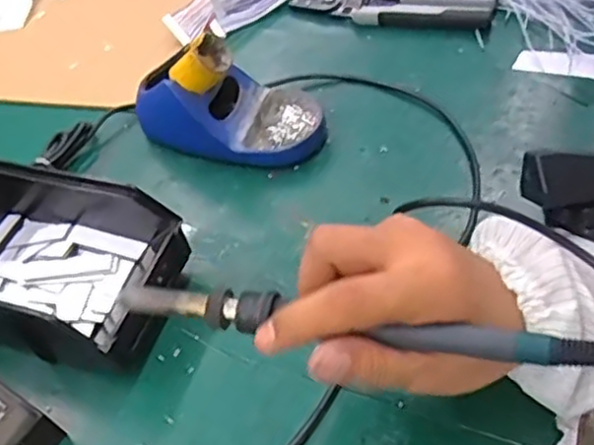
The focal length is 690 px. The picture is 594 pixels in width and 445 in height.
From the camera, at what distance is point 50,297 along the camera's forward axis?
1.547 feet

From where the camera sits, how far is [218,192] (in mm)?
539

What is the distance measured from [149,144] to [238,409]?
253 millimetres

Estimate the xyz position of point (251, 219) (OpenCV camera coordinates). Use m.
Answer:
(-0.034, -0.003, 0.518)

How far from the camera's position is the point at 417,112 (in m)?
0.554

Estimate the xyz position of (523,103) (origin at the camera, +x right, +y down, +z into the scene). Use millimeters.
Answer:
(181, -95, 544)

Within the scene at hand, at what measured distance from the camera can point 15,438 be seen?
1.313ft

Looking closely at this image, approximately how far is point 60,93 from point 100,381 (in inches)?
12.30

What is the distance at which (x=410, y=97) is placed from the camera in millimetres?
565

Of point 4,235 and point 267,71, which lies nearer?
point 4,235

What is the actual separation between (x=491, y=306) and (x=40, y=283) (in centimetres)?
31.0

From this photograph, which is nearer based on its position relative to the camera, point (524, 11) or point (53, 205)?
point (53, 205)

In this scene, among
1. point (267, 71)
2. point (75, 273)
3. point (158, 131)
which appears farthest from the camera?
point (267, 71)

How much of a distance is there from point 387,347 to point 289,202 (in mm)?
232

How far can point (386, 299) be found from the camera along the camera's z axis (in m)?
0.295

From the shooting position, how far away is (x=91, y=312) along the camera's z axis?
0.458m

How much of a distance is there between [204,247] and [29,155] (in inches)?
7.20

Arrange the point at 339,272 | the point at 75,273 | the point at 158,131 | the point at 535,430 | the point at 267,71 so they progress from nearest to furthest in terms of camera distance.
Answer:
1. the point at 339,272
2. the point at 535,430
3. the point at 75,273
4. the point at 158,131
5. the point at 267,71

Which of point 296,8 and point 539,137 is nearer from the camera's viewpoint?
point 539,137

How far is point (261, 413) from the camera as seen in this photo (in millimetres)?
414

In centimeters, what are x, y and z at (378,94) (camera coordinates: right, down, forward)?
(6.9, -10.8, 57.5)

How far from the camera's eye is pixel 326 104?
0.572m
